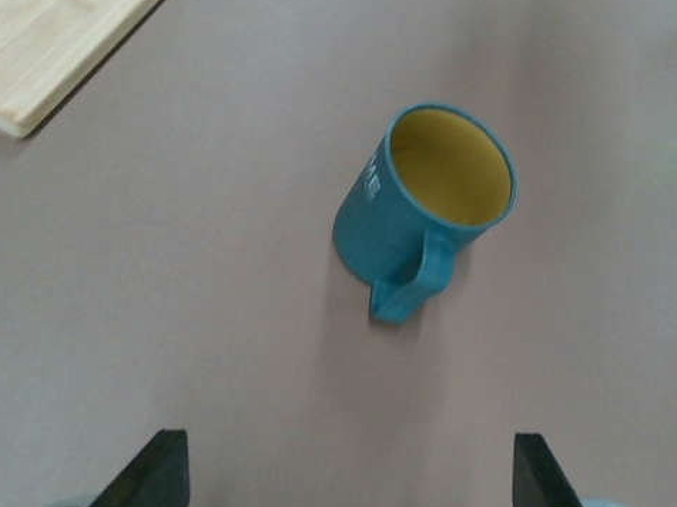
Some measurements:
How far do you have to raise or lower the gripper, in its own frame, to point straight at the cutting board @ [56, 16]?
18.1 centimeters up

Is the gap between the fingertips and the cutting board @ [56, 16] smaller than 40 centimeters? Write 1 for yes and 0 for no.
1

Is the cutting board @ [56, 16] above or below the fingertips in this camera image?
above

